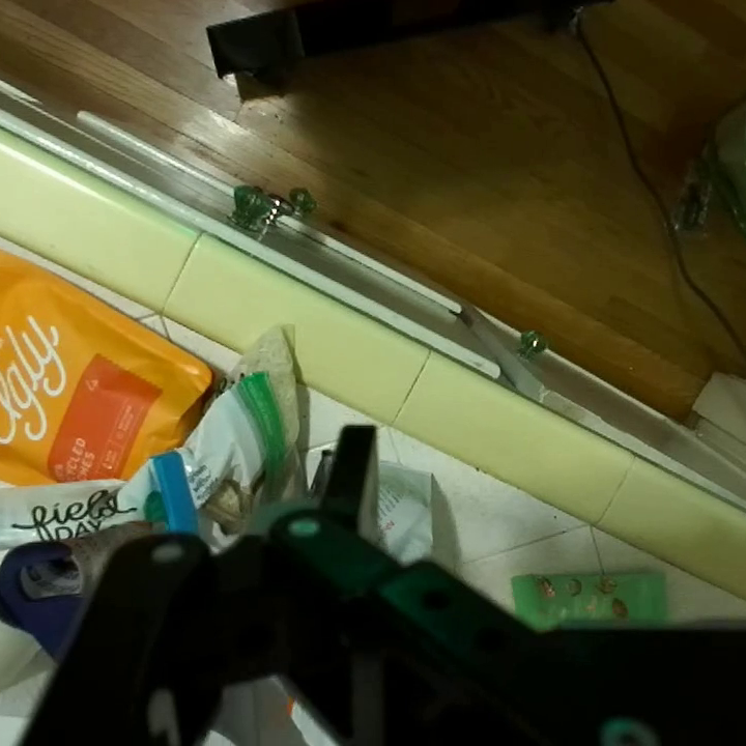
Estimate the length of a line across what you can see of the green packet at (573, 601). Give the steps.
Real size: about 10.3 cm
Endpoints: (514, 605), (667, 595)
Size in the image = sqrt((667 - 514)^2 + (605 - 595)^2) = 153 px
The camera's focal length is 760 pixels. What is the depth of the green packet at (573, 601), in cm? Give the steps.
Distance = focal length * real size / size in the image = 760 * 10.3 / 153 = 51.2 cm
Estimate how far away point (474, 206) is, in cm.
138.7
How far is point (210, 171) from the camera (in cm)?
135.6
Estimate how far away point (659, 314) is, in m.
1.458
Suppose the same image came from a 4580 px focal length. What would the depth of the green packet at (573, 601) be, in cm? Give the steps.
Distance = focal length * real size / size in the image = 4580 * 10.3 / 153 = 308.3 cm
